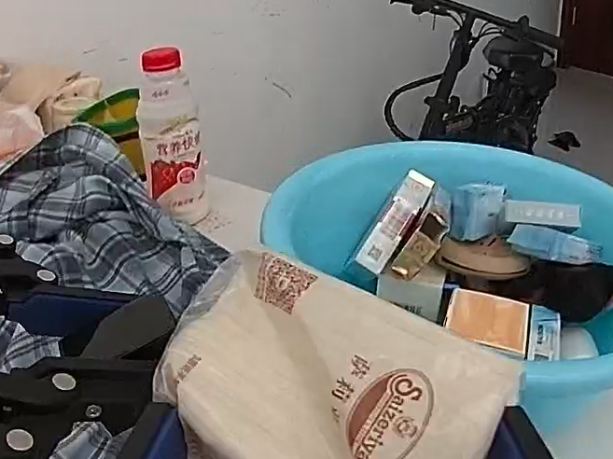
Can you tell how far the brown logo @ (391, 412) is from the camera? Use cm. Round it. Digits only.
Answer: 11
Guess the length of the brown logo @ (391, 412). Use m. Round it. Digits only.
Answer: 0.02
